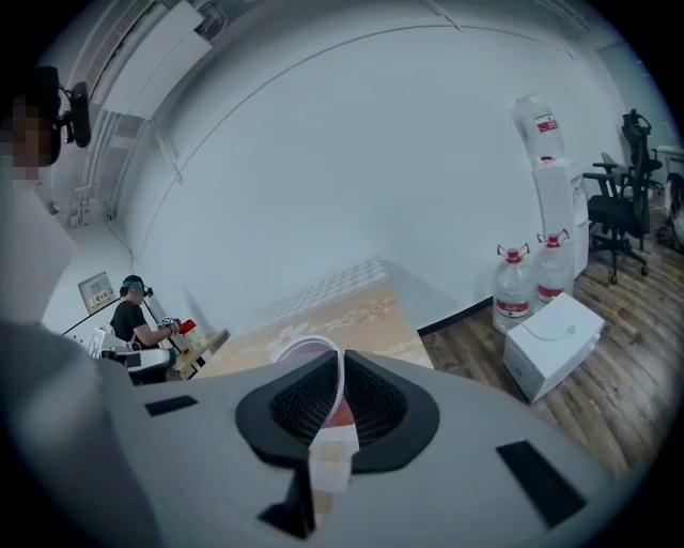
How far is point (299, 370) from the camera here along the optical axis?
79 mm

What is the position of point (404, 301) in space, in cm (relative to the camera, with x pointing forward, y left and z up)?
(100.6, -42.5, -20.0)

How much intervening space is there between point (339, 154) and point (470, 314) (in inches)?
54.86

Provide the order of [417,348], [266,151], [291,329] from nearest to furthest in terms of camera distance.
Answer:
[417,348], [291,329], [266,151]

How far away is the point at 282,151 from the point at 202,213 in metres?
0.81

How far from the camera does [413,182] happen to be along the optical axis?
0.78 metres

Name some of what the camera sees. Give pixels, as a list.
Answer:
- person (134, 311)

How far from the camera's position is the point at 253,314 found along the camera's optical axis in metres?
1.11

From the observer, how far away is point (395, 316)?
1.176ft

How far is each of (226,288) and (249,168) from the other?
946 millimetres

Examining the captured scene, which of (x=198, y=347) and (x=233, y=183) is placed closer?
(x=233, y=183)

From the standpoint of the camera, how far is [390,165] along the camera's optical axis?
769 millimetres

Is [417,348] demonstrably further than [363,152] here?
No

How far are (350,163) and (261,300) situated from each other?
3.645 ft

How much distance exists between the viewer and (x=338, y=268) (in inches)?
38.82

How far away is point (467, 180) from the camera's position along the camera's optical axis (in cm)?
72.5

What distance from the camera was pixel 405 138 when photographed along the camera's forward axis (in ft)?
2.32

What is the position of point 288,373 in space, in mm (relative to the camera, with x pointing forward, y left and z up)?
(76, 28, -55)
